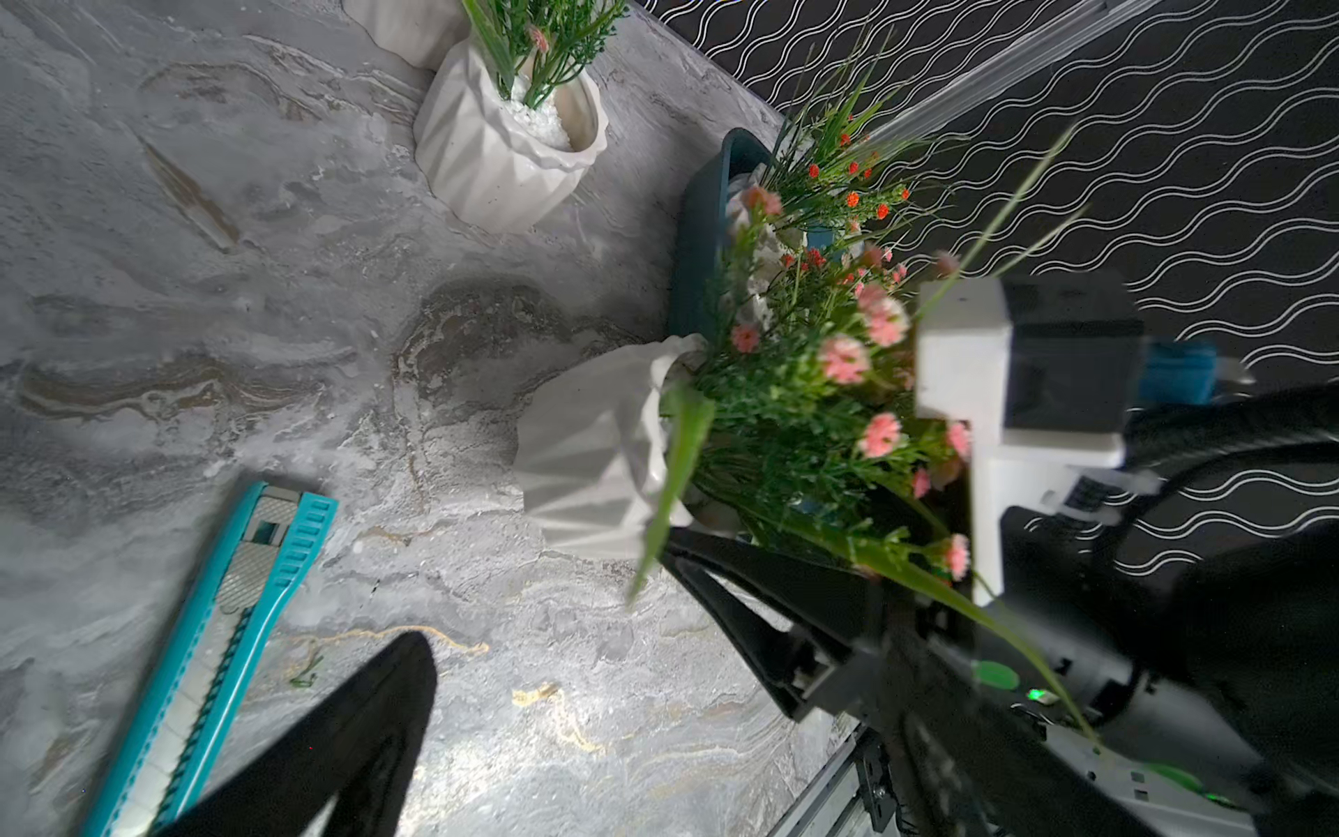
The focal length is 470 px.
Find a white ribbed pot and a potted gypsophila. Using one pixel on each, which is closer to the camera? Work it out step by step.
White ribbed pot: at (415, 30), depth: about 28.1 cm
Potted gypsophila: at (509, 126), depth: about 24.1 cm
Compare the depths: 24.1 < 28.1
Answer: potted gypsophila
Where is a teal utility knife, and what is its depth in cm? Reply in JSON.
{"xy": [272, 538], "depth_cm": 19.2}
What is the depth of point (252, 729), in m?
0.187
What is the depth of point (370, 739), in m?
0.076
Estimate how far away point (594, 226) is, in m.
0.372
